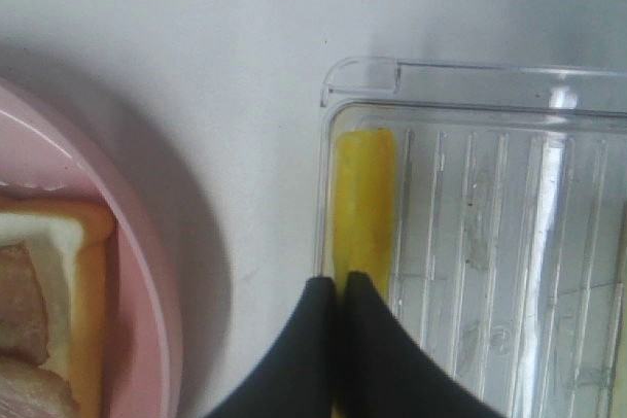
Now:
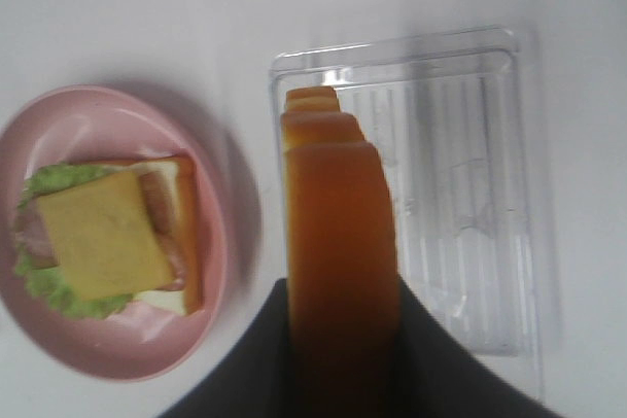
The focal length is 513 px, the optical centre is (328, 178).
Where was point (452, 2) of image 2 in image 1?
out of view
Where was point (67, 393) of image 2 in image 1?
out of view
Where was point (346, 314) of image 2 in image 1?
moved
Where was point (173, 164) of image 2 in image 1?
[74, 222]
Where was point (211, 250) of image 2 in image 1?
[131, 372]
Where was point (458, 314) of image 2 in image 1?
out of view
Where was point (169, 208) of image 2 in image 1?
[58, 307]
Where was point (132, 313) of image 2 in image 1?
out of view
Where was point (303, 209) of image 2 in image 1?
moved
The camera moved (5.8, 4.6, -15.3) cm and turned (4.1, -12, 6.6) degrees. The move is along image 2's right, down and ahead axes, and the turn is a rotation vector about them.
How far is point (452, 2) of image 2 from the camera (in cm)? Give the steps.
In image 1: out of view, so can't triangulate
Depth: about 30.6 cm
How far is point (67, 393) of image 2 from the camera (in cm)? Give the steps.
In image 1: out of view, so can't triangulate
Depth: about 41.8 cm
